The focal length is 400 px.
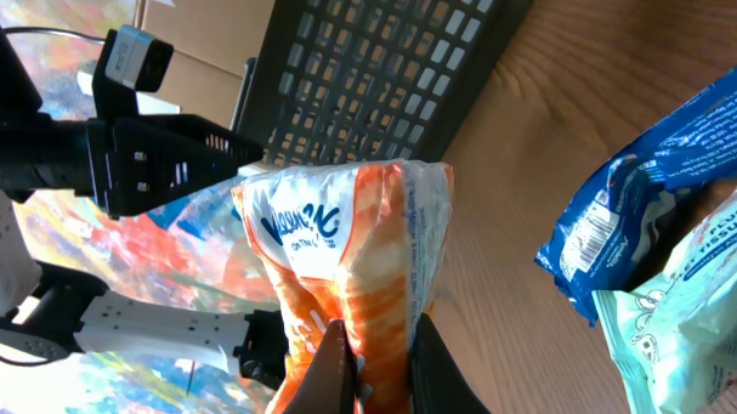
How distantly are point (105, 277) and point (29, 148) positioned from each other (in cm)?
102.9

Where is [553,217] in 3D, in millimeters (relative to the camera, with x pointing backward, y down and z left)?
(-293, 8, -138)

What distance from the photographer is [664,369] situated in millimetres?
137

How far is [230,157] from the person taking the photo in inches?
10.90

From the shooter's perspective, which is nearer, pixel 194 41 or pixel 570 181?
pixel 570 181

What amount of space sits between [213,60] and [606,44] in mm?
632

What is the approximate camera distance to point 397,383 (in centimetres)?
8.0

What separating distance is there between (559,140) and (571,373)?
180mm

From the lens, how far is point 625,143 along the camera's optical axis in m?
0.253

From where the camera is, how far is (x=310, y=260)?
0.289 feet

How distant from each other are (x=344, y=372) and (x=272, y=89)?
44.4 centimetres

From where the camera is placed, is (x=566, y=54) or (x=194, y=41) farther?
(x=194, y=41)

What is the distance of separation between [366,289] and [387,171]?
0.077ft

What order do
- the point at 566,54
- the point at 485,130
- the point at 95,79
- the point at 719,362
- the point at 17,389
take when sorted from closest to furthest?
1. the point at 719,362
2. the point at 95,79
3. the point at 566,54
4. the point at 485,130
5. the point at 17,389

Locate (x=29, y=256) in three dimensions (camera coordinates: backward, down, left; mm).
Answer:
(-455, 58, 392)

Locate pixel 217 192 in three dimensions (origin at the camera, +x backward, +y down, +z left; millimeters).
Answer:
(-1043, -39, 398)

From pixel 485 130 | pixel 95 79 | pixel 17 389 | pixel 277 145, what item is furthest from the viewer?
pixel 17 389

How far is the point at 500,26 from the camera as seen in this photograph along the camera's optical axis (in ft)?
1.532

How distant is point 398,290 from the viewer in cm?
7.8

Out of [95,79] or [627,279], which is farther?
[95,79]

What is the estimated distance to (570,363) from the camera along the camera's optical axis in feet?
0.772

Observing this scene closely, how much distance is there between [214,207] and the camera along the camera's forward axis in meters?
1.059

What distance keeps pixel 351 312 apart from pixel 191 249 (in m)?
1.153
